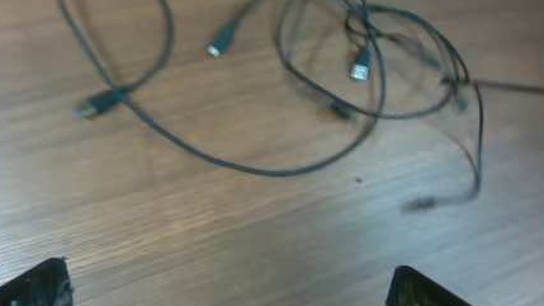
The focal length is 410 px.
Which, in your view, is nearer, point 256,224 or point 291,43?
point 256,224

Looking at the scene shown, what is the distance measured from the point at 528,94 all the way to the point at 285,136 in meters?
0.315

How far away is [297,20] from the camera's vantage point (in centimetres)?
42.0

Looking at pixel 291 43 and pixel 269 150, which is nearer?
pixel 269 150

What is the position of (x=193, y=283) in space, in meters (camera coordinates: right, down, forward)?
(-0.063, 0.104, 0.327)

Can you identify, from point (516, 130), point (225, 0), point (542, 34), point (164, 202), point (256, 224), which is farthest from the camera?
point (542, 34)

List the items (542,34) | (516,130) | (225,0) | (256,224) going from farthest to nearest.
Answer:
(542,34) > (516,130) > (225,0) > (256,224)

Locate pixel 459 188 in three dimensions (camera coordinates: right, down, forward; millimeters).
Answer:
(190, 36, 438)

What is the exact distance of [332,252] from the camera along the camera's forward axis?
37.4 cm

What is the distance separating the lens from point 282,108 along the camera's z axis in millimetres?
390

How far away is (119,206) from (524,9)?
0.541 meters

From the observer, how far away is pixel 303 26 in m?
0.421

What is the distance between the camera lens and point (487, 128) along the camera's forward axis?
470mm

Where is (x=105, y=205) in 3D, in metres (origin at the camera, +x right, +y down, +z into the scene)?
(-0.132, 0.041, 0.318)

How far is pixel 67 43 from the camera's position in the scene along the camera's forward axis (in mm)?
336

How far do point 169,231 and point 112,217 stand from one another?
0.047m

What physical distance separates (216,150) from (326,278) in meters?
0.147

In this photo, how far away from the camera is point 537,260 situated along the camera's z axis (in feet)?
1.473

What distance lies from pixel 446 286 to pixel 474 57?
259mm

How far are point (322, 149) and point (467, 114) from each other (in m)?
0.183

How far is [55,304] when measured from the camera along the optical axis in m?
0.085

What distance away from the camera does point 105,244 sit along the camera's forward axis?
31.1cm

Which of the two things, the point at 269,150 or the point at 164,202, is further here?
the point at 269,150
